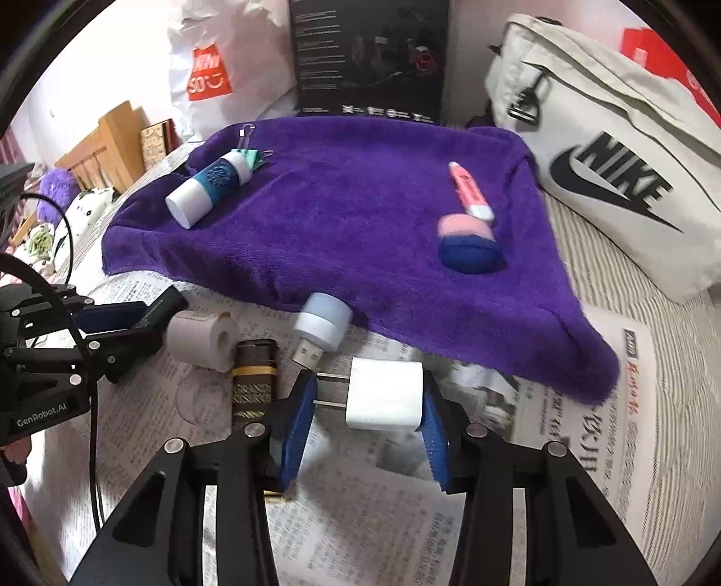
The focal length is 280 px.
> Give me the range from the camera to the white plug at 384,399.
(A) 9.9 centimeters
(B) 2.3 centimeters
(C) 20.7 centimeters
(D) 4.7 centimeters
A
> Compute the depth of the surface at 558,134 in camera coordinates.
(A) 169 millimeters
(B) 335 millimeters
A
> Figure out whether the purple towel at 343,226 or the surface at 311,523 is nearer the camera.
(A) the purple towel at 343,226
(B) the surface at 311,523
B
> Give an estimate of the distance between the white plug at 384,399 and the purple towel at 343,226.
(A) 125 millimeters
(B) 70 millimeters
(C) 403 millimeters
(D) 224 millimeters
A
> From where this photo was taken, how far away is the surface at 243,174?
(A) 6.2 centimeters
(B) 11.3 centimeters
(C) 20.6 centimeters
C
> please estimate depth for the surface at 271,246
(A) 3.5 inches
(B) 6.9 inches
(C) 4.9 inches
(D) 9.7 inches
B
